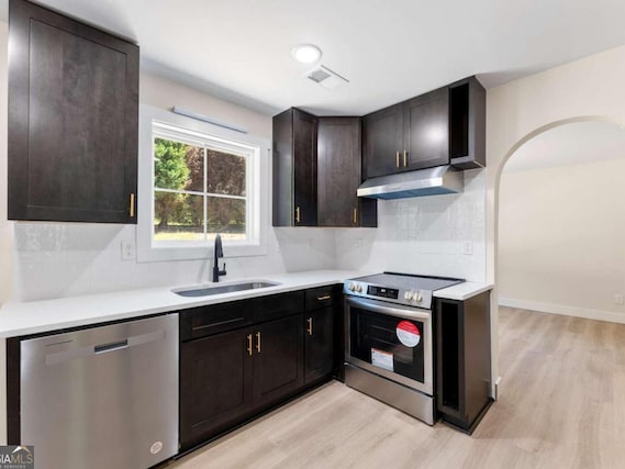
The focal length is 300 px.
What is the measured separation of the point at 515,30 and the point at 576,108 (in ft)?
2.55

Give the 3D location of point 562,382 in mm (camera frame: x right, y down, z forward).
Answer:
(2205, 1304, 2619)

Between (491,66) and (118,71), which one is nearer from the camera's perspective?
(118,71)

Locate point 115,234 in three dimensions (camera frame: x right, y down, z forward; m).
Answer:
(-1.32, 0.00, 2.03)

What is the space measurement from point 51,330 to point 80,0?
1.59 metres

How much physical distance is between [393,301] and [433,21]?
1.77 meters

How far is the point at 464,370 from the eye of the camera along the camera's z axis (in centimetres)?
196

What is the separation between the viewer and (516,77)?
2.21 metres

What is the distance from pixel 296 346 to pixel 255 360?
1.22ft

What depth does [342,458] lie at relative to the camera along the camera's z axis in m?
1.75

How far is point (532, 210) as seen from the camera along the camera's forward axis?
198 inches

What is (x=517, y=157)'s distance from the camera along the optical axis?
14.0ft

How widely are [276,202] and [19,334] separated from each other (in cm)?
202

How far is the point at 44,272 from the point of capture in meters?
1.78

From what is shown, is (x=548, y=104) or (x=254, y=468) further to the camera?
(x=548, y=104)

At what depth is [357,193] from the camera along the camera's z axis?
2.88 metres

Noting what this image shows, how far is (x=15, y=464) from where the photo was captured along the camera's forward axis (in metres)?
1.30

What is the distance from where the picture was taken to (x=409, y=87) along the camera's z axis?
2.36 meters

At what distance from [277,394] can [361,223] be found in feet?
5.54

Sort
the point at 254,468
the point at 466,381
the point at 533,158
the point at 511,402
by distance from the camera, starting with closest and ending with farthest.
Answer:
1. the point at 254,468
2. the point at 466,381
3. the point at 511,402
4. the point at 533,158

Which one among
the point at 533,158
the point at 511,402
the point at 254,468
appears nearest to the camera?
the point at 254,468

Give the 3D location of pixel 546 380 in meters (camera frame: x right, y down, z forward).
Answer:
(2.09, 1.30, 2.66)

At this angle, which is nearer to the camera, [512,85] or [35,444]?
[35,444]
